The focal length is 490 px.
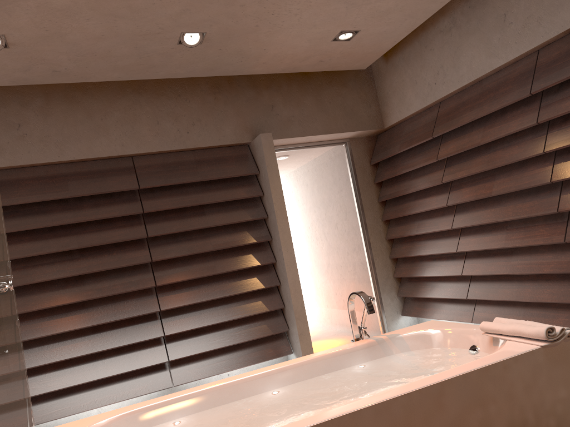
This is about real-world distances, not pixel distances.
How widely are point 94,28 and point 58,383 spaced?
2371mm

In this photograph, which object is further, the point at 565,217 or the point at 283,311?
the point at 283,311

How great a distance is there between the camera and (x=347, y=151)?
192 inches

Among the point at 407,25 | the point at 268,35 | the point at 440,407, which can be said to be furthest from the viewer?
the point at 407,25

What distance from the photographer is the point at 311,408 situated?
1918 mm

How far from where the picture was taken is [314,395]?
2.09m

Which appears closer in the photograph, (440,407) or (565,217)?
(440,407)

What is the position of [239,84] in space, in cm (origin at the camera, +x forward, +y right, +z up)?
(427, -39, 112)

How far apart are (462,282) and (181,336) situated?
2.29 meters

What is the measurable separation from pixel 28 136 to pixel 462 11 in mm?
3313

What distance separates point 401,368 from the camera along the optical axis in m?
2.23

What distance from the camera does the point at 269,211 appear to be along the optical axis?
161 inches

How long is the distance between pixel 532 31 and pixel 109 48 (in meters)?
2.67

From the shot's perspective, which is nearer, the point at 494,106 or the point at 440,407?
the point at 440,407

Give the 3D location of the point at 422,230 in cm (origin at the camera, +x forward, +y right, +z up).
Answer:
(433, 120, -15)

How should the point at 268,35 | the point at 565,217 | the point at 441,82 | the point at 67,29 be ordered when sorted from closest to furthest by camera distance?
the point at 67,29 < the point at 565,217 < the point at 268,35 < the point at 441,82

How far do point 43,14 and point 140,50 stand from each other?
71 centimetres

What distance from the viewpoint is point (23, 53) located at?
298 centimetres

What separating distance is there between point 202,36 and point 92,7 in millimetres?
769

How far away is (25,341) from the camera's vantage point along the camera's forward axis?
3.38 meters

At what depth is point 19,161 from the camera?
3.58m

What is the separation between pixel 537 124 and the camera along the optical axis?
122 inches

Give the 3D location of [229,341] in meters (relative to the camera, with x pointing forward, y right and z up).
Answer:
(3.87, -0.43, -1.01)
